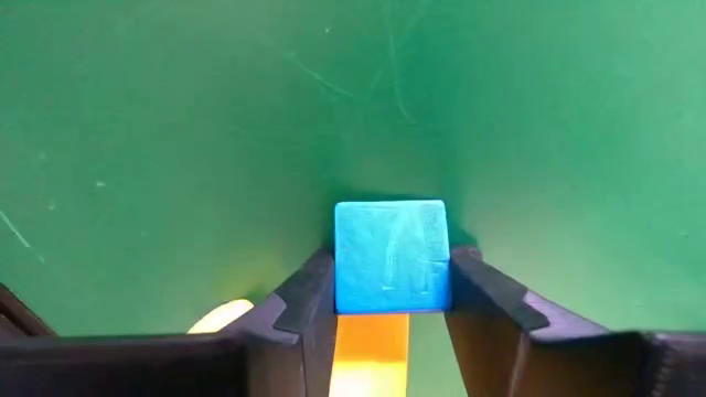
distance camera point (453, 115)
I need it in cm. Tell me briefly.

Along the camera's viewing axis, point (453, 115) is 8.9 cm out.

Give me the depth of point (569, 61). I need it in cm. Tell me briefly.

The estimated depth of point (569, 61) from the camera is 8.1 cm.

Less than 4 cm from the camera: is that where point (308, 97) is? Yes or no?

no

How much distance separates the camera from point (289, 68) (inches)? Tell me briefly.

Seen from the camera, point (289, 68) lies at a depth of 3.4 in.

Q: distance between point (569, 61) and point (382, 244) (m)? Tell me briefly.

Between point (569, 61) and point (382, 244), the distance is 0.061 m.

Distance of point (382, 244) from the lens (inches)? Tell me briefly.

Looking through the camera, point (382, 244) is about 3.7 in away.

